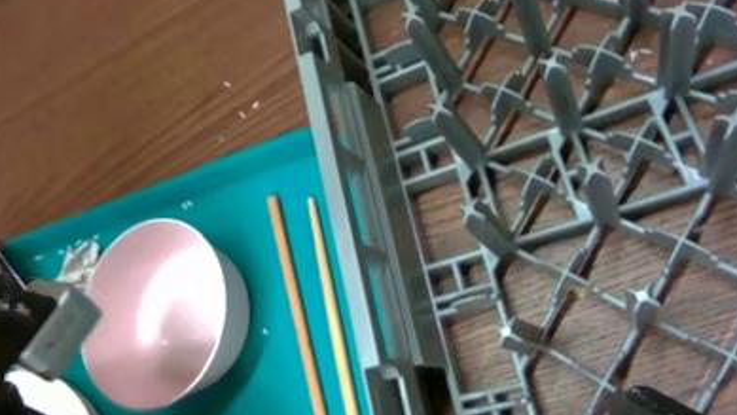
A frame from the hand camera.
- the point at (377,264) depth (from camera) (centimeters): 30.0
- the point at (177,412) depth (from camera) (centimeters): 40.9
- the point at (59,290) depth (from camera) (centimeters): 28.3
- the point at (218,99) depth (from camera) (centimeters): 47.0
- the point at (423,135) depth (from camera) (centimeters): 37.0
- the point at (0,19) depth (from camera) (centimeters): 62.4
